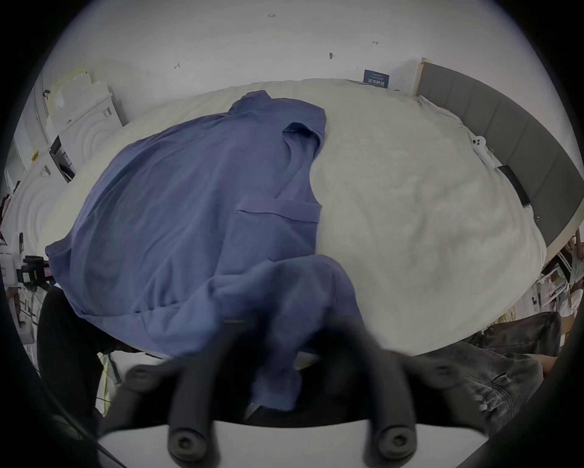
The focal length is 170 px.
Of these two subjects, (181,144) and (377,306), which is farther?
(181,144)

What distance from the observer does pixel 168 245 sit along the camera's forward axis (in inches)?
6.31

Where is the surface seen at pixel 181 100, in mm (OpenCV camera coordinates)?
(-668, -807, 687)

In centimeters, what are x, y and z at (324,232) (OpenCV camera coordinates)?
(3.1, -0.2, 16.6)

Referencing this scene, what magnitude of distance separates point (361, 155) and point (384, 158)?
0.127 feet

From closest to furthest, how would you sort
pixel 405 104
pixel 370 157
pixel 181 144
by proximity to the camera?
pixel 370 157 → pixel 181 144 → pixel 405 104

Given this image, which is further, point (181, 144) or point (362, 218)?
point (181, 144)

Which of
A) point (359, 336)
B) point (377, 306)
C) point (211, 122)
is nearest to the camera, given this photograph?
point (359, 336)

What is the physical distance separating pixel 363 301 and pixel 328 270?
4.5 cm

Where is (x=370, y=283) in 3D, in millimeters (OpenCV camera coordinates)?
(68, 43, 137)

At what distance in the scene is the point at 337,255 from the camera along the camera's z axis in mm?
153

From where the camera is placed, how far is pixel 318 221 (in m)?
0.171

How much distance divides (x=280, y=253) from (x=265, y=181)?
0.332 ft

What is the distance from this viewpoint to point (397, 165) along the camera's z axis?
0.229 meters

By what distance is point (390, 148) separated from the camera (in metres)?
0.256

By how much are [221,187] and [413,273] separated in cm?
23.1

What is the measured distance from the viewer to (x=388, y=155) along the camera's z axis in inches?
9.61

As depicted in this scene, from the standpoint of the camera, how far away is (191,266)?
14.6 cm

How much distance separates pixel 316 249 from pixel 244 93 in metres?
0.707

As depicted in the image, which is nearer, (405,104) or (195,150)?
(195,150)

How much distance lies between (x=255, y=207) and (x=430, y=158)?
0.344m

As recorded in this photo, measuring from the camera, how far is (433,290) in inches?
4.95

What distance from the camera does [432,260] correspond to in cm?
14.2
